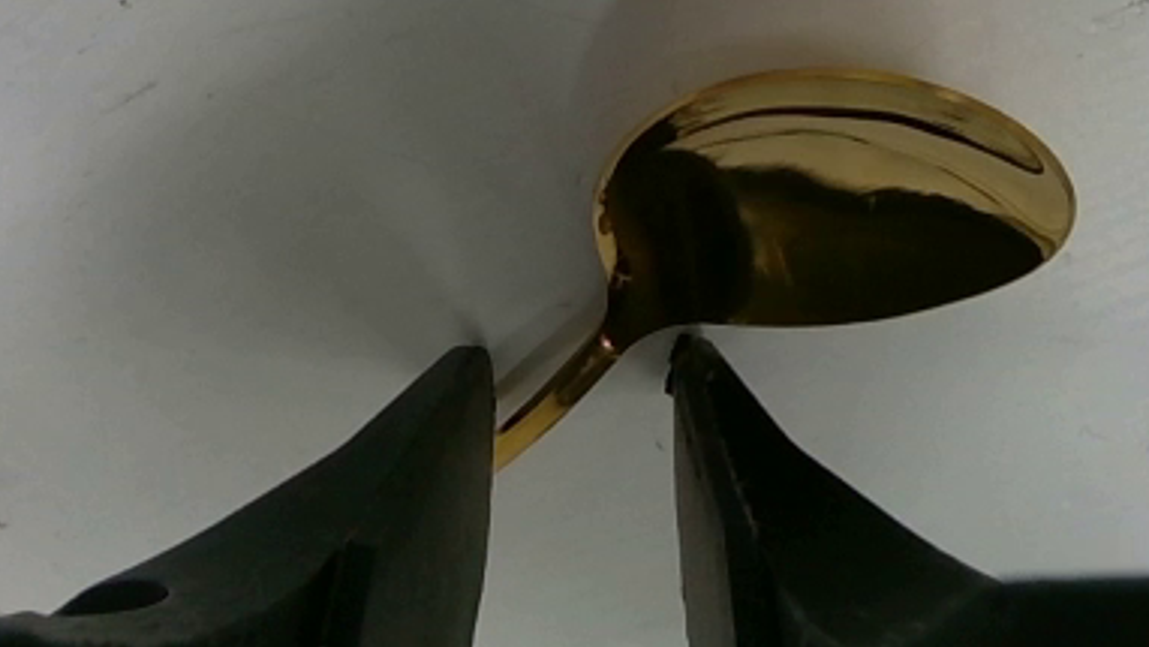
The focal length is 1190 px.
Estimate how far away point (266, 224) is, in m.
0.137
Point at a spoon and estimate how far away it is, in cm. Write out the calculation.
Position in the image: (843, 203)
Endpoints: (701, 92), (786, 327)
Size in pixels = √((786 - 701)² + (327 - 92)²) = 250 px
Real size ≈ 2.8 cm
Distance from the camera = focal length · real size / size in pixels = 1190 · 2.8 / 250 = 13.3 cm
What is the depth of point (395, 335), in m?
0.149
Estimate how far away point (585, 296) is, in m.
0.144
